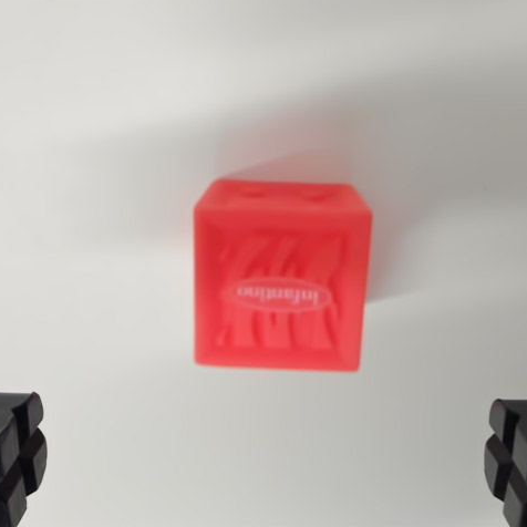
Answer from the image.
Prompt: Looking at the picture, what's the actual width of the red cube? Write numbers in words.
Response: Five centimetres

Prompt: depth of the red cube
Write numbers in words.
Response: Seventeen centimetres

